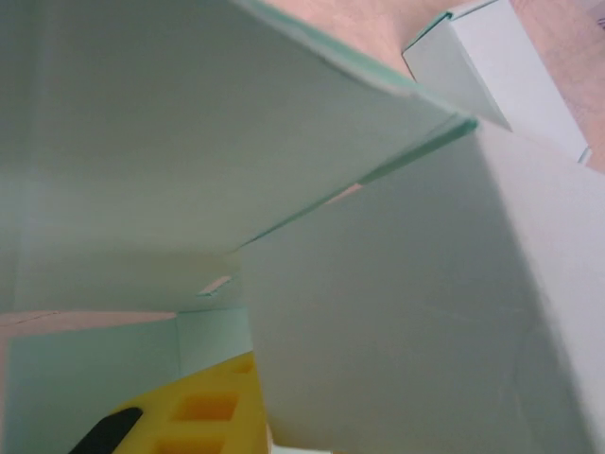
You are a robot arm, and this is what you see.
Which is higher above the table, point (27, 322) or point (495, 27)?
point (495, 27)
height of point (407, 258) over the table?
4.7 inches
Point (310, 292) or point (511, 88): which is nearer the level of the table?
point (511, 88)
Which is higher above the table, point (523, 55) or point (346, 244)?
point (346, 244)
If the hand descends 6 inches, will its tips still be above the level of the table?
nope
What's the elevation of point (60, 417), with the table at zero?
0.0 inches
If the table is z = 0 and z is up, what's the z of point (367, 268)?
4.4 inches
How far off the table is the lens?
6.1 inches
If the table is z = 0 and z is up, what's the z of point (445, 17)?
1.5 inches
